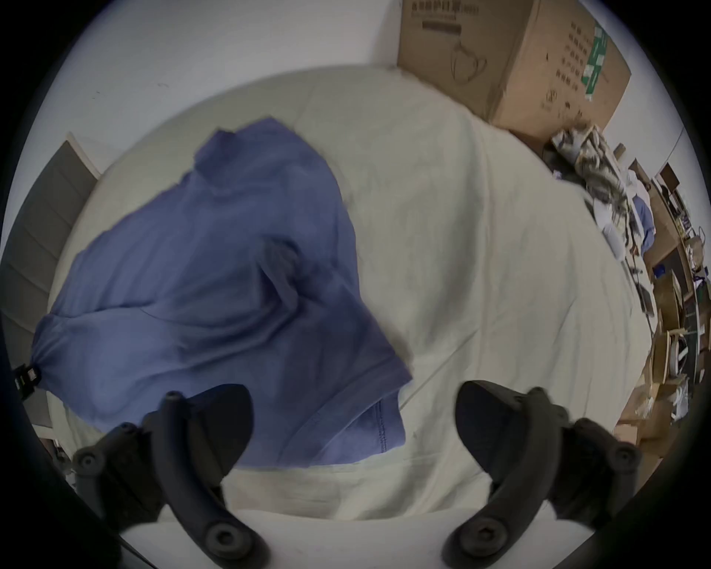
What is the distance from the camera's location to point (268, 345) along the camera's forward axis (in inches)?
6.76

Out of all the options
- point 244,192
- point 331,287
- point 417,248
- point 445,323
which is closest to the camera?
point 445,323

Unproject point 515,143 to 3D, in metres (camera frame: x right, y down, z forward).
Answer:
(0.312, -0.276, 0.268)

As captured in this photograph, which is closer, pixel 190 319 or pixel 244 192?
pixel 190 319

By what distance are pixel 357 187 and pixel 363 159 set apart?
4.9cm

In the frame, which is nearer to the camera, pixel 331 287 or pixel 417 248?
pixel 417 248

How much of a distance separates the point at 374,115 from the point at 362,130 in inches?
2.49

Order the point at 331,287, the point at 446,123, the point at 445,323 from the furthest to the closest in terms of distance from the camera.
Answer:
the point at 446,123 → the point at 331,287 → the point at 445,323

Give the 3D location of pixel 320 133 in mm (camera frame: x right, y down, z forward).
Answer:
(-47, -199, 228)

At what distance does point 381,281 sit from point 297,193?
0.16m

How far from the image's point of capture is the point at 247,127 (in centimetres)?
25.5

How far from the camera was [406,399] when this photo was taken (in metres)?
0.12

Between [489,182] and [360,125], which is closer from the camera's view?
[489,182]

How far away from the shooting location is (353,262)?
0.17m

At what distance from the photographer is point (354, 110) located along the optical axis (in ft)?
0.85

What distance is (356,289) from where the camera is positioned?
176 millimetres

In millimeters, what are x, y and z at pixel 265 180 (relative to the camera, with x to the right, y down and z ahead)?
(-117, -136, 237)

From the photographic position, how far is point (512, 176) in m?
0.22

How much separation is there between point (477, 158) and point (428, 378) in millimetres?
280

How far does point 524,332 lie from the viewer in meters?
0.14

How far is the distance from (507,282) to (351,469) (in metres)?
0.19

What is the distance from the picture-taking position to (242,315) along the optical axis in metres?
0.16

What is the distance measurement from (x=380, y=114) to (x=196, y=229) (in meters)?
0.32
